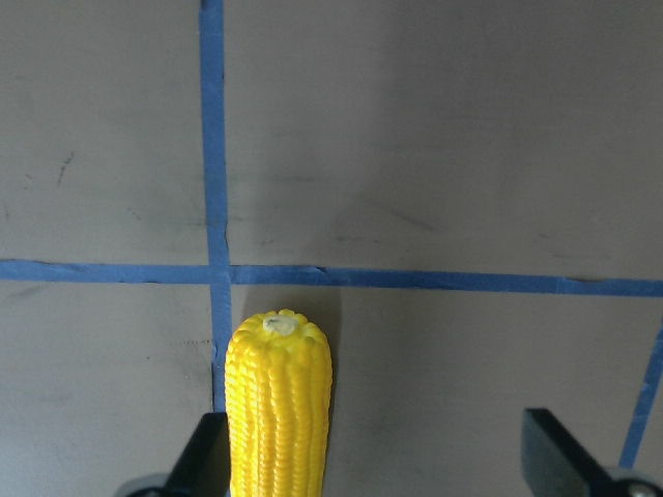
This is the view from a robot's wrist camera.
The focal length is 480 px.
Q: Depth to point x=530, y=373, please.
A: Depth: 0.262 m.
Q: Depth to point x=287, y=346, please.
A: Depth: 0.214 m.
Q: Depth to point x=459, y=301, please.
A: Depth: 0.247 m.
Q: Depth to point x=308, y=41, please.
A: Depth: 0.206 m.
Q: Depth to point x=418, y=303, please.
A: Depth: 0.247 m.
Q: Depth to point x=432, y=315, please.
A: Depth: 0.249 m.
